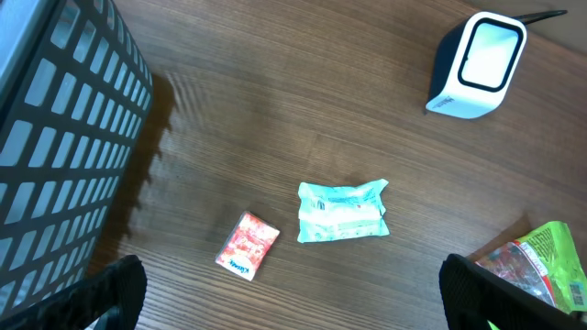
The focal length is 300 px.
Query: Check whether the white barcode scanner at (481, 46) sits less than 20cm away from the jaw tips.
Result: no
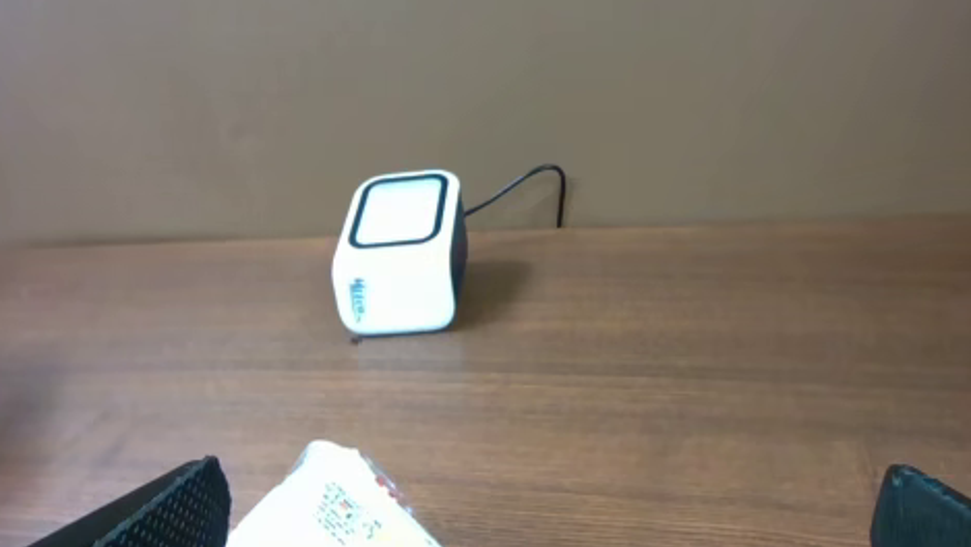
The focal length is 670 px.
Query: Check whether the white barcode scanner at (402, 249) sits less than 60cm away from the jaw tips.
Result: yes
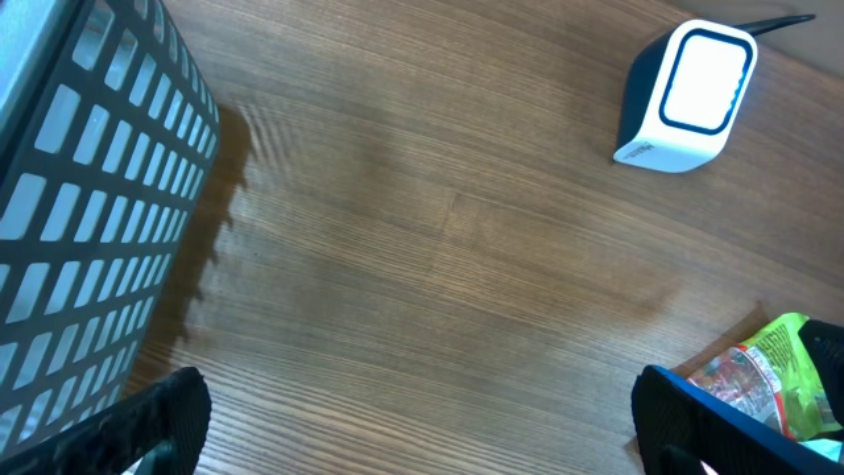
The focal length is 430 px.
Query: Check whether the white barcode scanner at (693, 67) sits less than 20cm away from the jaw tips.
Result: no
